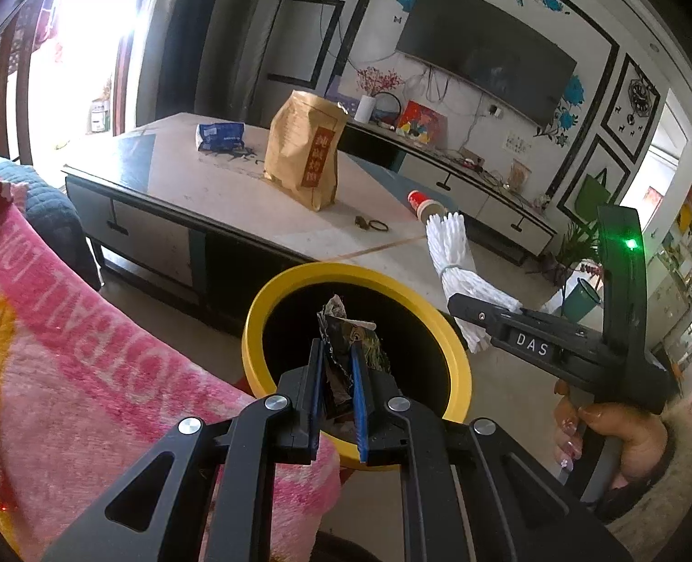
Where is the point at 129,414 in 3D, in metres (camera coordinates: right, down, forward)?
(-0.141, 0.088, 0.126)

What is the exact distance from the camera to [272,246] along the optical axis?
50.4 cm

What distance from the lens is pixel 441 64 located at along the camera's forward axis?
4.605 ft

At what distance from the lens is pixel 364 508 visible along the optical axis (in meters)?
0.56

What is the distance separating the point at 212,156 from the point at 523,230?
6.360 ft

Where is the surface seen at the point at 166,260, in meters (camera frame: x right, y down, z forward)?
(-0.461, -0.053, 0.615)

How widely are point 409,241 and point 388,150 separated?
1186 mm

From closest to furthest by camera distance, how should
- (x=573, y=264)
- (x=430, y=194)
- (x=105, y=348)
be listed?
(x=105, y=348)
(x=430, y=194)
(x=573, y=264)

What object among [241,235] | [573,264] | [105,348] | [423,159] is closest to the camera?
[105,348]

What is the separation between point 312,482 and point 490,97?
2.23m

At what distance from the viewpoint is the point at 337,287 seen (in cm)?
38.0

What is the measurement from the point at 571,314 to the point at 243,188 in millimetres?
2329

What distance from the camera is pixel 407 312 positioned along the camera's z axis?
390 mm

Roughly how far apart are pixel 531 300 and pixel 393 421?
204.4 cm

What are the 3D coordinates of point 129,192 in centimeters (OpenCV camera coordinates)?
(-50.3, -20.8, 48.6)

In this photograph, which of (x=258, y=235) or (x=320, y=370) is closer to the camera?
(x=320, y=370)

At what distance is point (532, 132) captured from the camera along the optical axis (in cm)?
152.7

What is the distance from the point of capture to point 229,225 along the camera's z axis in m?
0.50

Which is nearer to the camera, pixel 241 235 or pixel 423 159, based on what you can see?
pixel 241 235

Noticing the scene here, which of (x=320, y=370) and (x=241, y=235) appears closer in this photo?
(x=320, y=370)

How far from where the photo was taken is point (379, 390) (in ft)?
0.28

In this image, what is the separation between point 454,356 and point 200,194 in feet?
1.93

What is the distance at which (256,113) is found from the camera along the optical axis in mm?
1815
